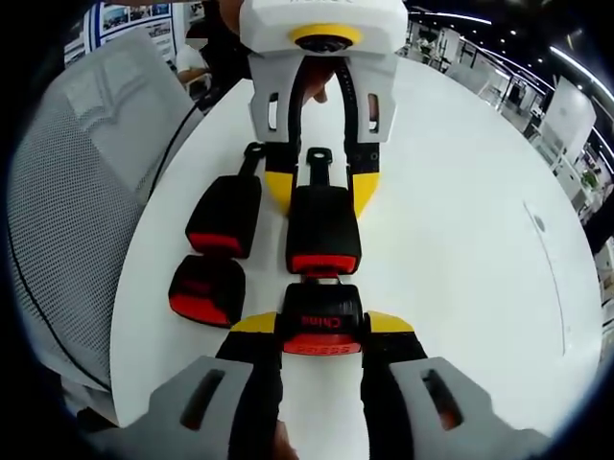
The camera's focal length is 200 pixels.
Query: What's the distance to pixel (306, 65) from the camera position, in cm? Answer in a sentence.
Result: Seen from the camera, pixel (306, 65) lies at a depth of 10.9 centimeters.
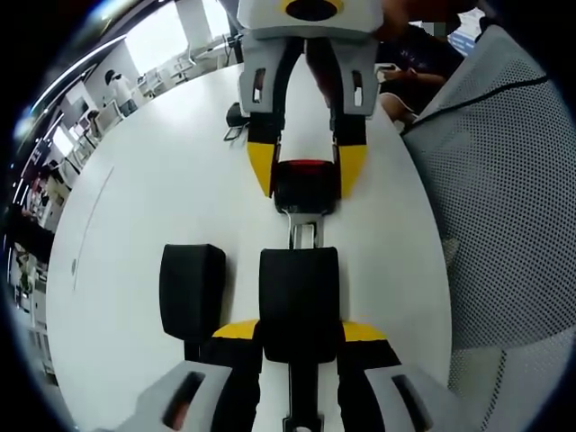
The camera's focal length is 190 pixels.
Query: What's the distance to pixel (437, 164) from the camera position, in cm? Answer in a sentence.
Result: Seen from the camera, pixel (437, 164) lies at a depth of 15.4 centimeters.
